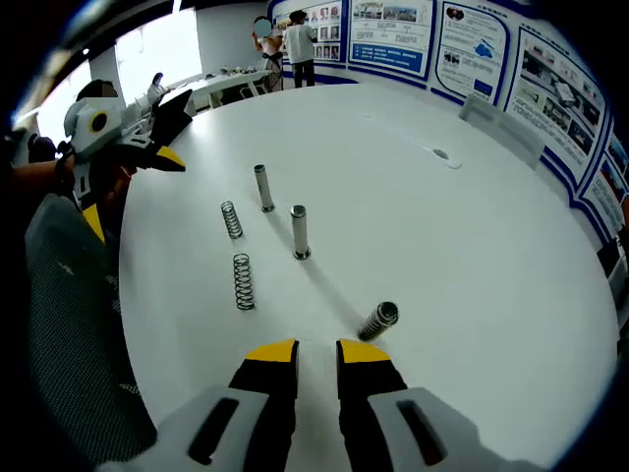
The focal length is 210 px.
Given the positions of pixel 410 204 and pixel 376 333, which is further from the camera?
pixel 410 204

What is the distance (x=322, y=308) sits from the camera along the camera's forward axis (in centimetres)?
17.2

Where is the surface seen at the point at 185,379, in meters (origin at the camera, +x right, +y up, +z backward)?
(-0.115, -0.119, -0.123)

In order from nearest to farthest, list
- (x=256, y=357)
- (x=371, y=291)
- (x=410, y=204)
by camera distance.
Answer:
(x=256, y=357), (x=371, y=291), (x=410, y=204)

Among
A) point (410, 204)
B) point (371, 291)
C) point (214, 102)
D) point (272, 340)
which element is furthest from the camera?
point (214, 102)

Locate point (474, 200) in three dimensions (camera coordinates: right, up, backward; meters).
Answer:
(0.263, 0.071, -0.273)

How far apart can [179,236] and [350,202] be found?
220 mm

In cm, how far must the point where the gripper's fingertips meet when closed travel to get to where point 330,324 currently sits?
3.8

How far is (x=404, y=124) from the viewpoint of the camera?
457mm

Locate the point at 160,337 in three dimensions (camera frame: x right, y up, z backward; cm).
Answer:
(-15.2, -9.2, -14.2)

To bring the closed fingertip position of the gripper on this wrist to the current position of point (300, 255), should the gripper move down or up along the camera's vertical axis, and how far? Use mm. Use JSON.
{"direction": "up", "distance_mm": 49}

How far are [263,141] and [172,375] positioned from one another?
398 mm

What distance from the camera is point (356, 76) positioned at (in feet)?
6.597

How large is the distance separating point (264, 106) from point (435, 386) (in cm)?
72.4

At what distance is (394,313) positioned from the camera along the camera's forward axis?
109mm

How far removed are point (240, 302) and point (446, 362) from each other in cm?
19.5

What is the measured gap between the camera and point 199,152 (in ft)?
1.149

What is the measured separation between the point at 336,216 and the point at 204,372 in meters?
0.210

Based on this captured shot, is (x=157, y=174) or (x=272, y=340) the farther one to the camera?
(x=157, y=174)

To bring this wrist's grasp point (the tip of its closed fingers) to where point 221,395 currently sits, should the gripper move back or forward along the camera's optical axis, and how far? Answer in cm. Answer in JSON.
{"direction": "back", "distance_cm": 7.6}

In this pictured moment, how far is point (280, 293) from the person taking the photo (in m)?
0.179

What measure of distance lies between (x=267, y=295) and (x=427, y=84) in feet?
7.742

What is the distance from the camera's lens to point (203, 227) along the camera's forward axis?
225 millimetres

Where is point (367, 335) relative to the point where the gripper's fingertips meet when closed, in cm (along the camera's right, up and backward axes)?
(3.3, -0.9, -1.8)

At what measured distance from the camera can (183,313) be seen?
0.161 metres

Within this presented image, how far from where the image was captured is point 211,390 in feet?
0.166

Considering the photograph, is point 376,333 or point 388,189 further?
point 388,189
